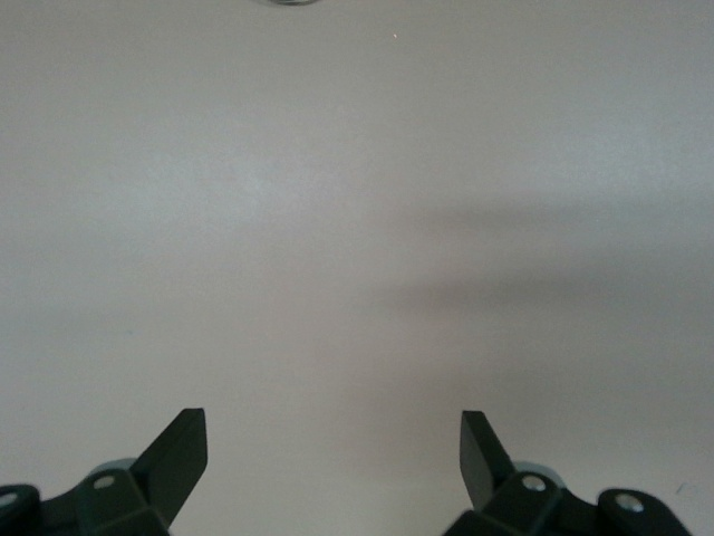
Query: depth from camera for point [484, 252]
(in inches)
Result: Roughly 20.9 in
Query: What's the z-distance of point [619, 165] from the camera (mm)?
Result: Roughly 505 mm
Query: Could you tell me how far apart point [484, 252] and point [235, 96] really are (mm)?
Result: Roughly 354 mm
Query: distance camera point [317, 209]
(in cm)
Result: Roughly 53.2 cm
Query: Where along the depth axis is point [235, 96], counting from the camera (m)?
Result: Roughly 0.515 m
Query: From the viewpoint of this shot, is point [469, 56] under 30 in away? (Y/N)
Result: Y
